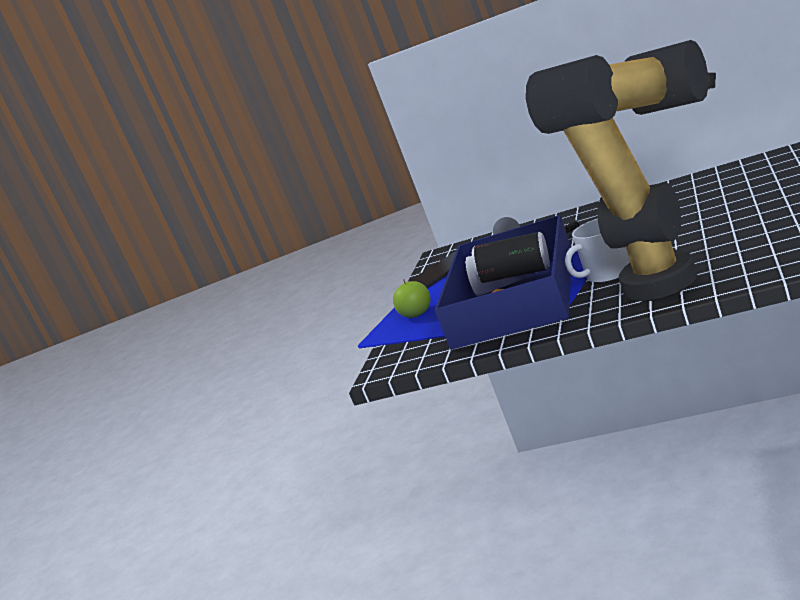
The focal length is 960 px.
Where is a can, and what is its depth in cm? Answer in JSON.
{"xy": [510, 257], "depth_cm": 162.0}
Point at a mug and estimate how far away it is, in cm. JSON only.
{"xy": [595, 255], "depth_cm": 158.4}
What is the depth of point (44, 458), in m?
3.805
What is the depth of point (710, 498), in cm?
203.6
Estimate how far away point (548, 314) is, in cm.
152.1
